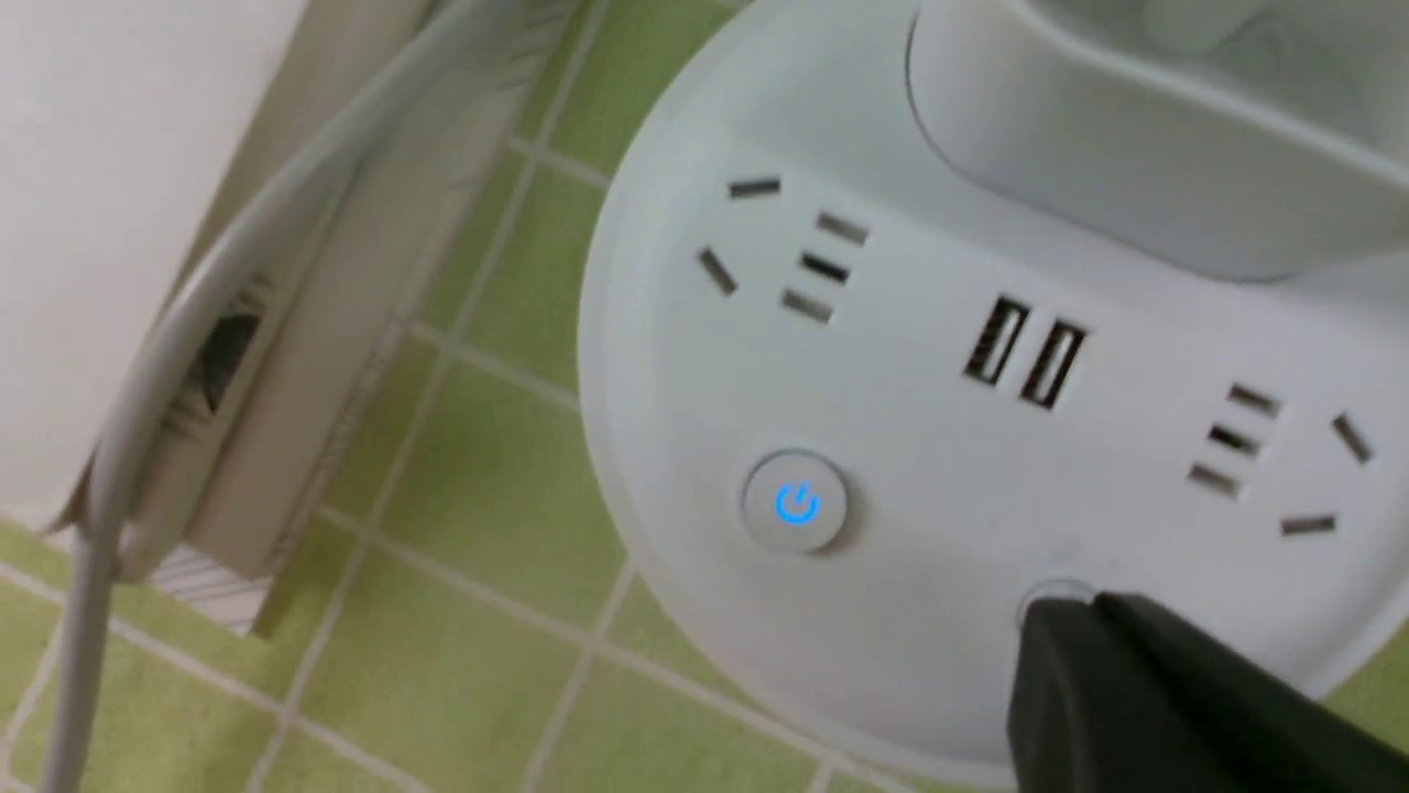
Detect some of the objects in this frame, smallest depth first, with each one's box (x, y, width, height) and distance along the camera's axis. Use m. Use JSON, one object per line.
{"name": "white cable", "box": [39, 0, 482, 793], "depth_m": 0.147}
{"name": "round white power strip", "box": [579, 0, 830, 786], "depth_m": 0.147}

